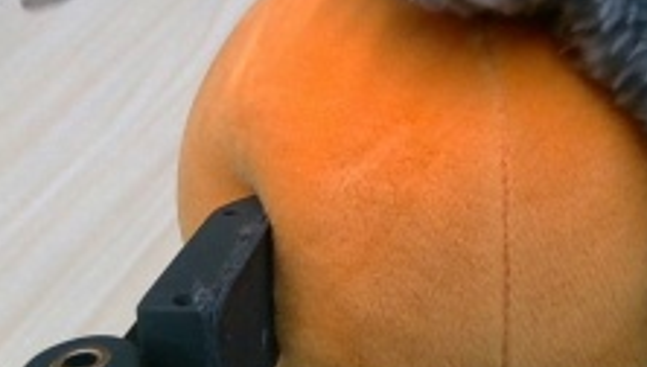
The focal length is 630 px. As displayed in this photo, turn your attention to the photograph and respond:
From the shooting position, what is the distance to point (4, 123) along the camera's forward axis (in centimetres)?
35.0

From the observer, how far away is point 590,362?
7.6 centimetres

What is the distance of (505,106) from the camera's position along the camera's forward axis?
0.072m

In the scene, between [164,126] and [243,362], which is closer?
[243,362]

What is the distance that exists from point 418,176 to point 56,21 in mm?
389

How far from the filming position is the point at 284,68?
8.7 centimetres

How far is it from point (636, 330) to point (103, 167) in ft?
0.859

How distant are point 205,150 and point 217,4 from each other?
0.279 m

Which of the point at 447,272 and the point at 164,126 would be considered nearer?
the point at 447,272

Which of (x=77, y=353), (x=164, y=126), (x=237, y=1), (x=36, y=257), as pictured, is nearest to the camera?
(x=77, y=353)

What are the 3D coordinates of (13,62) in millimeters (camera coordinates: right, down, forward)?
(-176, -69, 392)

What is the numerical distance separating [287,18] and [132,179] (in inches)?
8.36

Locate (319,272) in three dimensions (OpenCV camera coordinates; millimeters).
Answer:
(0, 12, 83)

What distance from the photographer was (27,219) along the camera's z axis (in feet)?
0.959

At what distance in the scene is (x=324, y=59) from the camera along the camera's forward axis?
84 mm

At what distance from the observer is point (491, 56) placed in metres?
0.073

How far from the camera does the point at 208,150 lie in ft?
0.334
